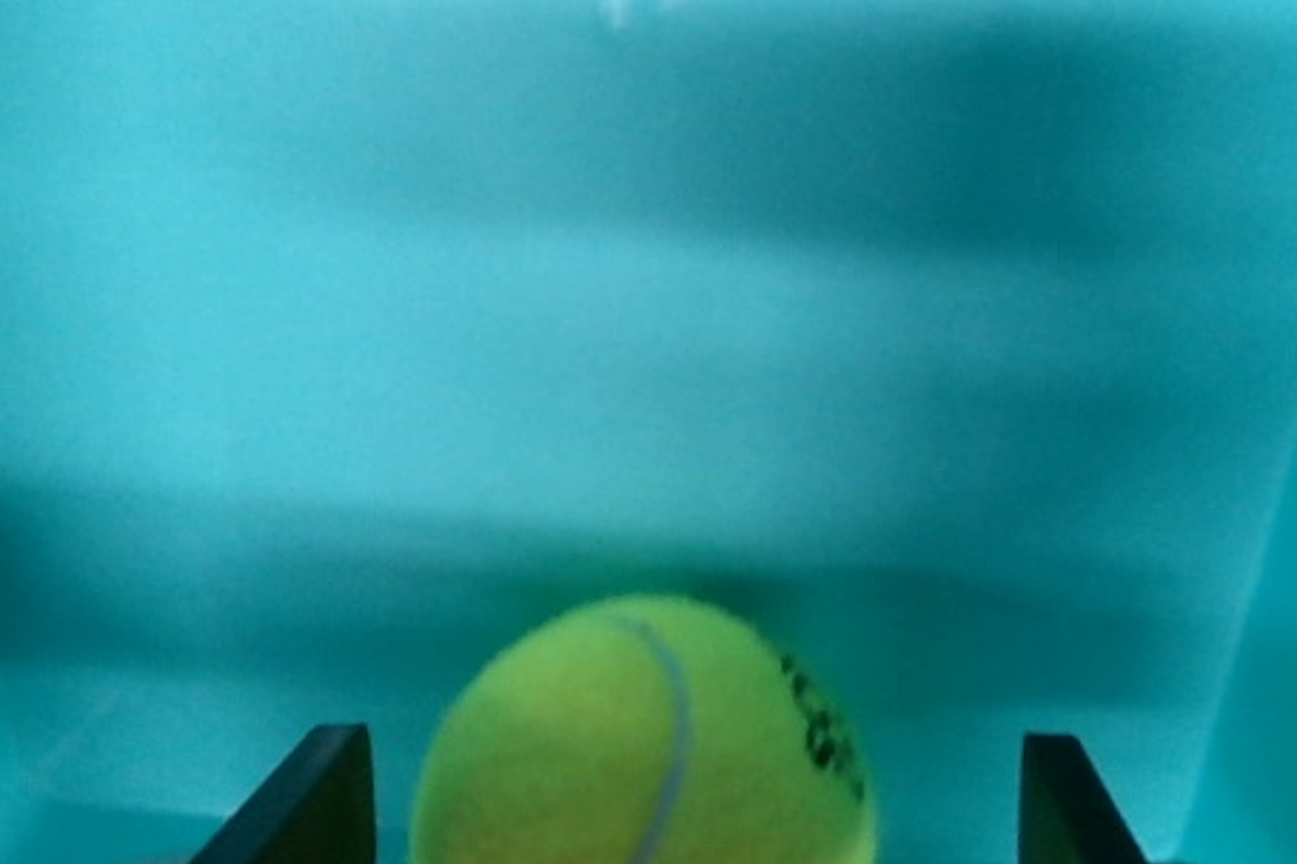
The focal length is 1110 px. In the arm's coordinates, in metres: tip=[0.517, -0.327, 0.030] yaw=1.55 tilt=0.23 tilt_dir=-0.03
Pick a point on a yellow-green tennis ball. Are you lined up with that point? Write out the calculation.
Yellow-green tennis ball: at (642, 822)
Going straight down, the gripper lands at: (707, 759)
Offset right in the image ≈ -0.007 m
Offset up in the image ≈ 0.007 m, ignoring height (the point only appears below the landing spot because of the viewpoint)
Image right, in the arm's axes = (cos(yaw), sin(yaw)) = (cos(1.55), sin(1.55)) = (0.021, 1.000)
Image up, in the arm's axes = (-sin(yaw), cos(yaw)) = (-1.000, 0.021)
Move = offset right × image right + offset up × image up = -0.007 × (0.021, 1.000) + 0.007 × (-1.000, 0.021) = (-0.007, -0.007) m
New position = tip + move = (0.517, -0.327) + (-0.007, -0.007) = (0.510, -0.334) m
Distance to move = √((-0.007)² + (-0.007)²) = 0.010 m
Lined up (within 0.02 m)? 0.010 < 0.02, so yes
